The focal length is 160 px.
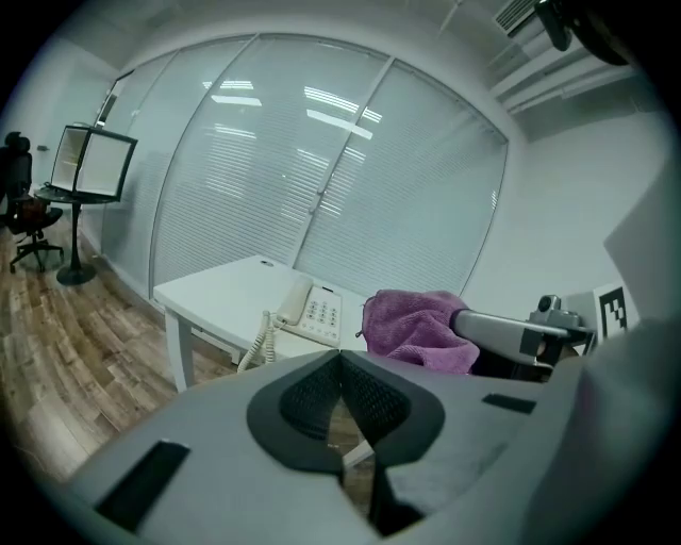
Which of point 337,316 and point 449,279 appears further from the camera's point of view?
point 449,279

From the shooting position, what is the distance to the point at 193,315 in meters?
0.25

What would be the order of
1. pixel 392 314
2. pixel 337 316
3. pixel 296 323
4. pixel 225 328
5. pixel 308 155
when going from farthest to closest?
pixel 308 155
pixel 337 316
pixel 296 323
pixel 225 328
pixel 392 314

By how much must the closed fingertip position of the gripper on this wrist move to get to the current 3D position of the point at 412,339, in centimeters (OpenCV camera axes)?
(5.7, 0.8, 2.2)

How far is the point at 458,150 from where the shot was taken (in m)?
0.77

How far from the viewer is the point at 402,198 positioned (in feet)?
2.69

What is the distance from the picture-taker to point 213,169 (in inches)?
28.12

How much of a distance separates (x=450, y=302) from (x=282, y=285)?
1.824 feet

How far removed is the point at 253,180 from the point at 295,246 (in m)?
0.44

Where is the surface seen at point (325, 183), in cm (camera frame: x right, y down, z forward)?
(-7.7, -44.3, 75.9)

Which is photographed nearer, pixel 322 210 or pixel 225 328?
pixel 225 328

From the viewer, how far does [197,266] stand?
82.3 centimetres

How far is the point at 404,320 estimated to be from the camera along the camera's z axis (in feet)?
0.47

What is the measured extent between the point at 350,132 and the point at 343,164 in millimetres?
190

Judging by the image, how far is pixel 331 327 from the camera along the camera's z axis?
0.39m

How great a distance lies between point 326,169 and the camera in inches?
29.62

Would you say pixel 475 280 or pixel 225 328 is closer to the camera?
pixel 225 328

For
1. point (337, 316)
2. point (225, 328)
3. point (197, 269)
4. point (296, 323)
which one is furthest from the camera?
point (197, 269)

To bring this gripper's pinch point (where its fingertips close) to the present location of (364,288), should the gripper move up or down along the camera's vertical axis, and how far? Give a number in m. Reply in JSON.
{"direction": "down", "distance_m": 0.053}

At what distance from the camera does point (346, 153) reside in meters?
0.76

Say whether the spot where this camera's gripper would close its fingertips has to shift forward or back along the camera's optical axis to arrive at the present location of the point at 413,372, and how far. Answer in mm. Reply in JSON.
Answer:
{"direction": "back", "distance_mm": 37}

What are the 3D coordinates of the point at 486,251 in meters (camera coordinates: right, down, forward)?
(0.991, -0.128, 0.867)

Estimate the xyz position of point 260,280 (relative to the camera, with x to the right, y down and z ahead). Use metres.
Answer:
(-0.286, 0.035, 0.540)

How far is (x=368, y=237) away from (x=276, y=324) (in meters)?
0.67

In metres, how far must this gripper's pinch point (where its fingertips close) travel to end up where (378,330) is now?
0.07

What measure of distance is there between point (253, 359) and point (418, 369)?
0.31 metres

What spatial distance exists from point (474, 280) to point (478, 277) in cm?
3.6
